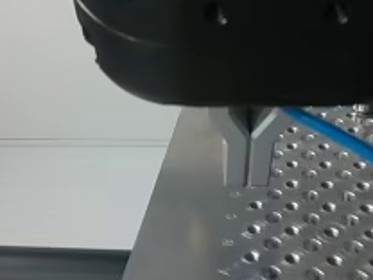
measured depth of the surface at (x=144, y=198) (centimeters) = 142.5
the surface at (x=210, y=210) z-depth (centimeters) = 30.3
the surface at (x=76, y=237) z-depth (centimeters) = 132.5
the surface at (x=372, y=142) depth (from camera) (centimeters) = 34.5
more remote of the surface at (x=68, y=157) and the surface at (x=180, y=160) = surface at (x=68, y=157)
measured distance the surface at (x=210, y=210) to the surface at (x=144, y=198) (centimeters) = 113.4
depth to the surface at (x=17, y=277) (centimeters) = 32.2
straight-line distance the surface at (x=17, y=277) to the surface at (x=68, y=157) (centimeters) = 132.0
